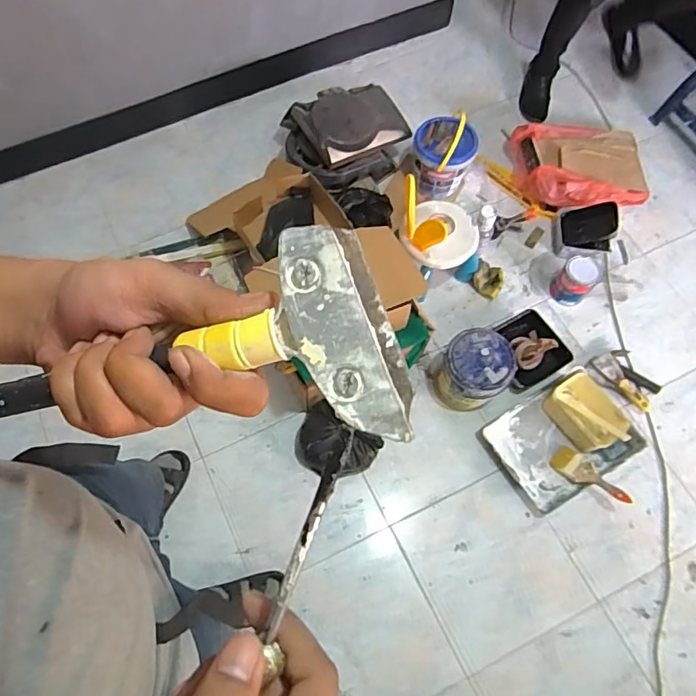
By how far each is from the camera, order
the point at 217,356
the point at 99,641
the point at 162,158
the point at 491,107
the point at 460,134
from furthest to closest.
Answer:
the point at 491,107, the point at 162,158, the point at 460,134, the point at 99,641, the point at 217,356

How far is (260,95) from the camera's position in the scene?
2.307 meters

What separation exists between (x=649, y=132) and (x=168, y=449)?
2.284 m

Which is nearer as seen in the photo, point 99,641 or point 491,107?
point 99,641

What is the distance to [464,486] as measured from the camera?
1.607 m

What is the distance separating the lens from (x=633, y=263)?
2.008 m

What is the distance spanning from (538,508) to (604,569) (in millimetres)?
237

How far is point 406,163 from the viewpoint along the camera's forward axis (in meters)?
2.088

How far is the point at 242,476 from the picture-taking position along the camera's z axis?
1571mm

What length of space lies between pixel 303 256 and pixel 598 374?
1736mm

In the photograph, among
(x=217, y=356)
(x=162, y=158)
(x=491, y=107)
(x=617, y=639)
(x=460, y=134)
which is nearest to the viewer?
(x=217, y=356)

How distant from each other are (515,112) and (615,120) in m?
0.479

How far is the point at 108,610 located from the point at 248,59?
7.251ft

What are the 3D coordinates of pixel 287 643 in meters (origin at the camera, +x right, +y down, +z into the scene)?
(-0.026, 0.123, 0.222)

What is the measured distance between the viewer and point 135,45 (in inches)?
72.39

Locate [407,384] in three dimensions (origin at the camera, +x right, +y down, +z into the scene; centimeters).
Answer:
(2.4, 1.6, 23.0)

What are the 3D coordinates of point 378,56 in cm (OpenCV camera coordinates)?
(12.2, -131.0, 243.5)

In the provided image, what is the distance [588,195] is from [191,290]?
80.25 inches

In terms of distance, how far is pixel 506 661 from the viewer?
4.757ft

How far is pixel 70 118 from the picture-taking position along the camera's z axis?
6.239 ft

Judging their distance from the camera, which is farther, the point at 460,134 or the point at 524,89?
the point at 524,89

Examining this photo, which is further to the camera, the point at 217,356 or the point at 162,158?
the point at 162,158

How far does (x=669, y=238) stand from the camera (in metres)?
2.108
